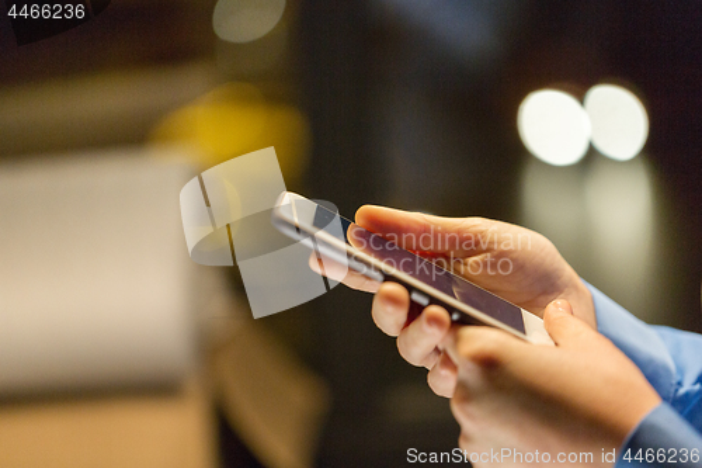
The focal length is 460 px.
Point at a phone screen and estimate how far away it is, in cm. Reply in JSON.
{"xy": [423, 270], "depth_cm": 19.1}
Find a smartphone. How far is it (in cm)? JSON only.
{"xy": [400, 267], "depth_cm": 18.2}
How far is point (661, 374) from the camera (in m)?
0.221
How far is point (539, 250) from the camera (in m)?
0.250
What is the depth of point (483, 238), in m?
0.249
